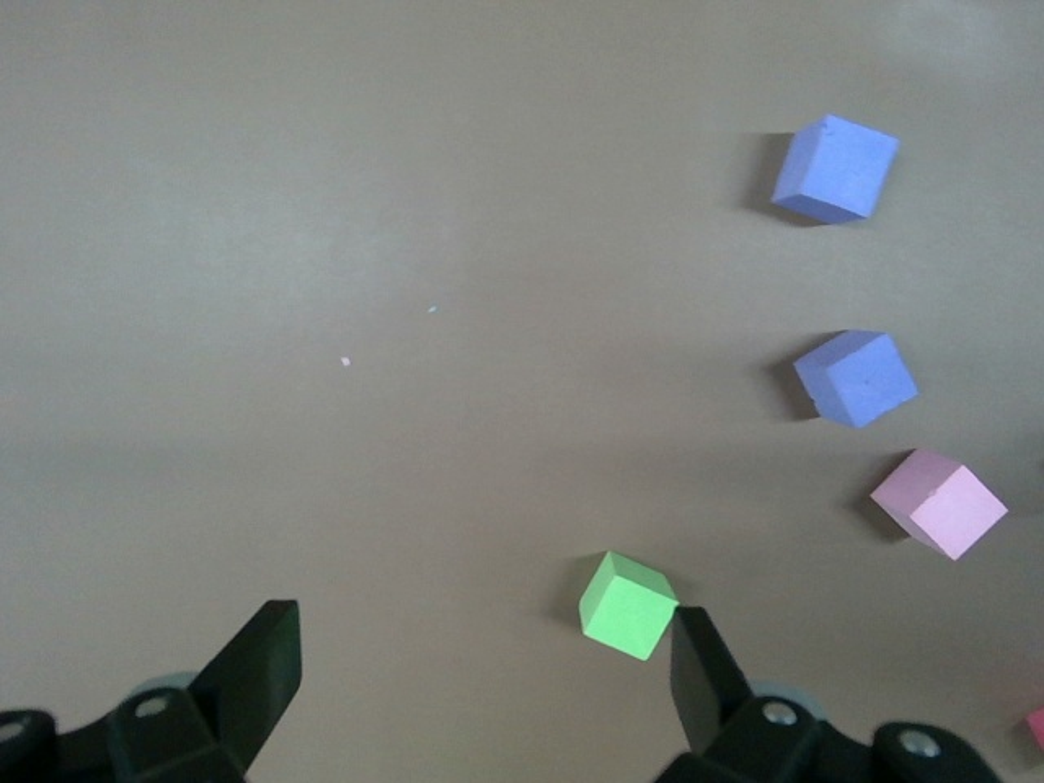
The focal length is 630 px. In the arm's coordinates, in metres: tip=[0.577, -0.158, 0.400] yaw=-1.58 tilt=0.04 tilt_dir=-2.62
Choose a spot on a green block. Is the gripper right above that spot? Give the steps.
Green block: pixel (628, 602)
Going straight down, the gripper lands at: (506, 411)
Gap right in the picture: about 0.100 m
Gap up in the picture: about -0.159 m
Picture right, in the arm's axes = (cos(yaw), sin(yaw)) = (cos(-1.58), sin(-1.58)) = (-0.009, -1.000)
Picture up, in the arm's axes = (-sin(yaw), cos(yaw)) = (1.000, -0.009)
Move = gap right * picture right + gap up * picture up = 0.100 * (-0.009, -1.000) + (-0.159) * (1.000, -0.009) = (-0.160, -0.099) m
Target = tip + move = (0.577, -0.158) + (-0.160, -0.099) = (0.417, -0.257) m
Length of the move = sqrt((-0.160)^2 + (-0.099)^2) = 0.188 m
Lined up (within 0.02 m)? 0.188 >= 0.02, so no
